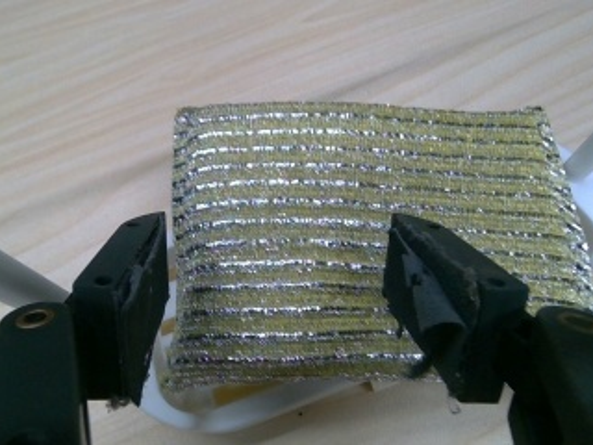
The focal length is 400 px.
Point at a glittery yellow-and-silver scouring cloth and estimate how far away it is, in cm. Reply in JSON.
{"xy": [299, 173], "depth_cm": 10.8}
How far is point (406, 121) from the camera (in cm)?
11.6
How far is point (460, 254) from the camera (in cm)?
7.4
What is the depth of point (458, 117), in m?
0.116
